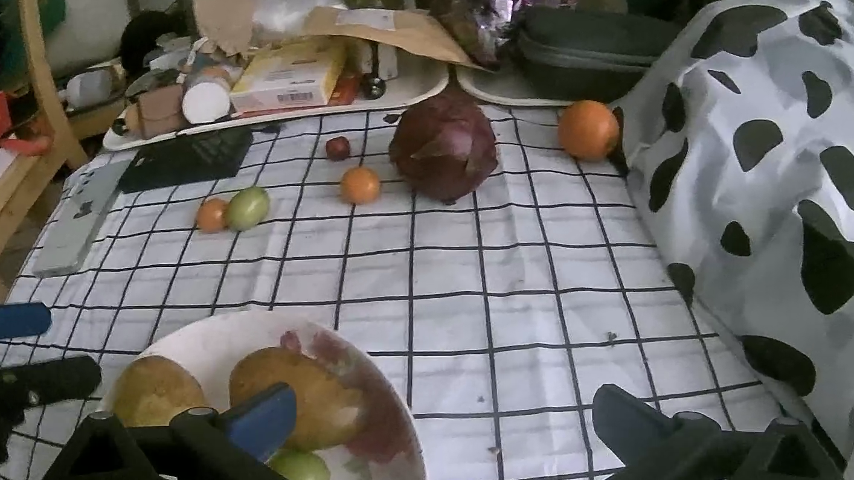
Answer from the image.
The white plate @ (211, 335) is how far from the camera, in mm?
approximately 238 mm

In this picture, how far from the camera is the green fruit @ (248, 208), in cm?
approximately 31.6 cm

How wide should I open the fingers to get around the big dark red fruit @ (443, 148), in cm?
approximately 7.5 cm

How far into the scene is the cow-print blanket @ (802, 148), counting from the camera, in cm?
approximately 25.6 cm

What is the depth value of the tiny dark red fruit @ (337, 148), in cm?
approximately 37.0 cm

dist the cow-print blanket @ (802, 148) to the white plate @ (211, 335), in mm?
approximately 431 mm

